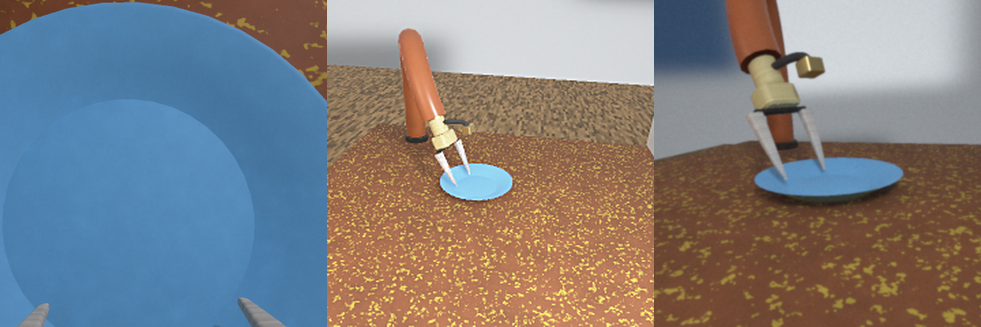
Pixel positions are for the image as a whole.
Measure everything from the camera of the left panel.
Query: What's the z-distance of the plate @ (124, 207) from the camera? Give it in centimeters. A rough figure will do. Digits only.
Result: 16
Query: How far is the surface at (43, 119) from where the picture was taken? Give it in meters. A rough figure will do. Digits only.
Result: 0.17
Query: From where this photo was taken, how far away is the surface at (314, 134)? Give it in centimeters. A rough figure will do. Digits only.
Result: 17
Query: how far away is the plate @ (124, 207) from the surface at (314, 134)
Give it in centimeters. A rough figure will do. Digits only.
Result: 10
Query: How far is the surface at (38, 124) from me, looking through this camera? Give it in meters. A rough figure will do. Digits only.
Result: 0.17
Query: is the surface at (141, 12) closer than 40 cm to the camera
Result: yes
